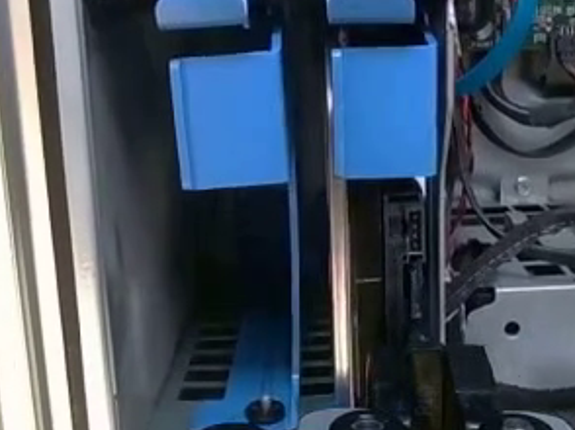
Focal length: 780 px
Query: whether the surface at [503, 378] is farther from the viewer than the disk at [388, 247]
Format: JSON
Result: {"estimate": true}
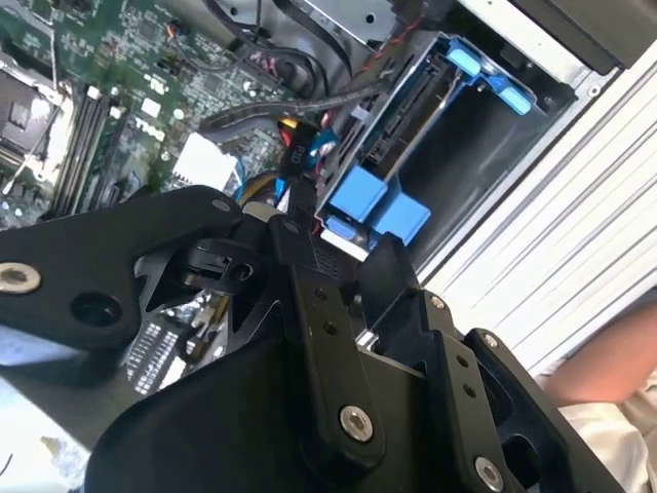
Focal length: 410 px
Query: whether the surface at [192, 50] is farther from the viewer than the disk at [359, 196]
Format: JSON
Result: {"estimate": true}
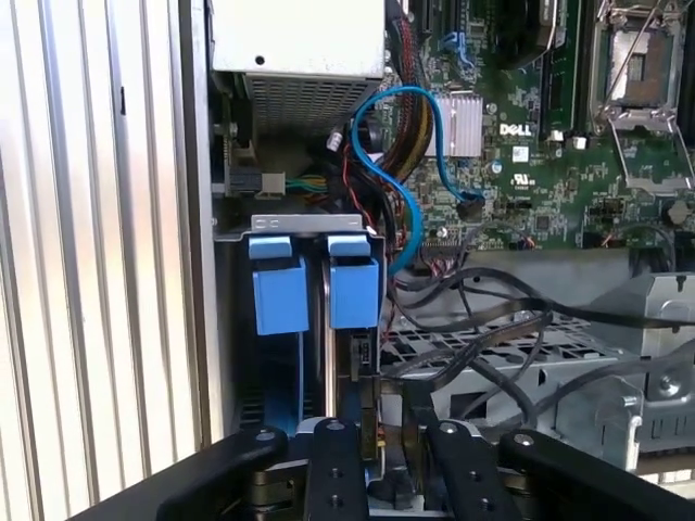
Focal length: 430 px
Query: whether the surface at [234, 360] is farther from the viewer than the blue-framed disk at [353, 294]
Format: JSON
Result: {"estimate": true}
